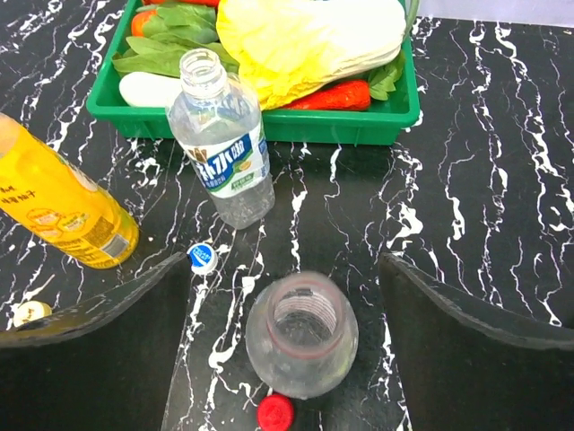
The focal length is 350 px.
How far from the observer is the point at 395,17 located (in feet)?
1.216

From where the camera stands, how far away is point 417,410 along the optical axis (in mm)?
107

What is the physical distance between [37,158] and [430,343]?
0.896ft

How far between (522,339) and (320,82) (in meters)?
0.359

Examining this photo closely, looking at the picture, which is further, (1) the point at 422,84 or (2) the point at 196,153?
(1) the point at 422,84

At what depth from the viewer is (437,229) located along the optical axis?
15.09 inches

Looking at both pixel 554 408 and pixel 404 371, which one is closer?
pixel 554 408

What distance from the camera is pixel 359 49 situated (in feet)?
1.208

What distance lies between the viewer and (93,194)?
30.1 centimetres

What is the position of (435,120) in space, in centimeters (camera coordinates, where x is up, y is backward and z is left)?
(12.6, -44.8, -18.6)

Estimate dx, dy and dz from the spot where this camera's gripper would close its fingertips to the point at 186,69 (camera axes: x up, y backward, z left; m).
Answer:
(0.119, -0.082, 0.067)

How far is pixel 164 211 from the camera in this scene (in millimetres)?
401

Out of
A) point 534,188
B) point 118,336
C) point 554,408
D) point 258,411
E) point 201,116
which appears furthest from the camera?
point 534,188

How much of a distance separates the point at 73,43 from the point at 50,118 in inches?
5.83

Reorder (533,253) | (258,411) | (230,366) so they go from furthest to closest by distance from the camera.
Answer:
(533,253) > (230,366) > (258,411)

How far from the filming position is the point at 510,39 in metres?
0.511

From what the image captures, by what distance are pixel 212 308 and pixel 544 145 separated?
1.438ft

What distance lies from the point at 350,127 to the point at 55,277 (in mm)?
359

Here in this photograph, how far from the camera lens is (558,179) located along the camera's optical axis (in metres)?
0.407

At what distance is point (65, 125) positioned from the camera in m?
0.460

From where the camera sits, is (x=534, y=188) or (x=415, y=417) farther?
(x=534, y=188)

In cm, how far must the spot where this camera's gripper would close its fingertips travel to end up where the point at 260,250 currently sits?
23.1

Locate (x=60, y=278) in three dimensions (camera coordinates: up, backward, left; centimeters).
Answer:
(-6.3, -36.9, 24.4)

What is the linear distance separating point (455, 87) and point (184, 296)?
473 millimetres

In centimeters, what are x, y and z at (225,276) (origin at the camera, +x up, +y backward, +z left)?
(-5.9, -36.6, 6.8)

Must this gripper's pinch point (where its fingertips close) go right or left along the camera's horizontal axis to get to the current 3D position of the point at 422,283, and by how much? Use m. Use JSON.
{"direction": "right", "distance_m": 0.042}

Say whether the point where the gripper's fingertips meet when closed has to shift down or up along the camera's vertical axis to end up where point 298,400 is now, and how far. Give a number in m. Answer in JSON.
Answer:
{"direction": "down", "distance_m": 0.144}
